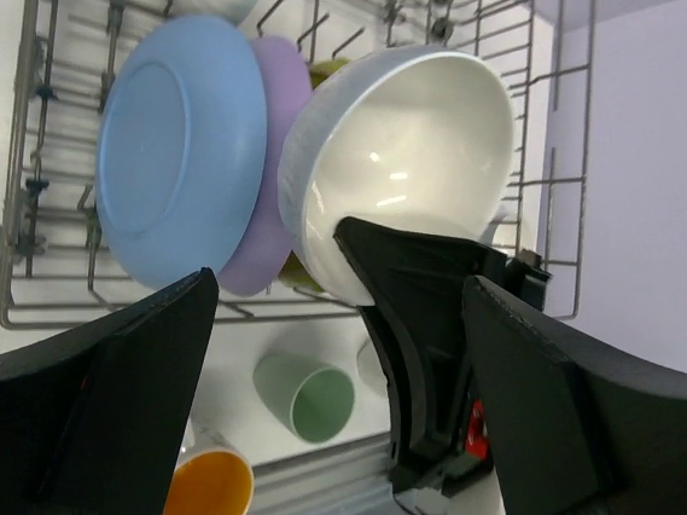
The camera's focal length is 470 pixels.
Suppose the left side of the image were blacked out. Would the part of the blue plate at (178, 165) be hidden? yes
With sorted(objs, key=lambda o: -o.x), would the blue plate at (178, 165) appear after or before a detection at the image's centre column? after
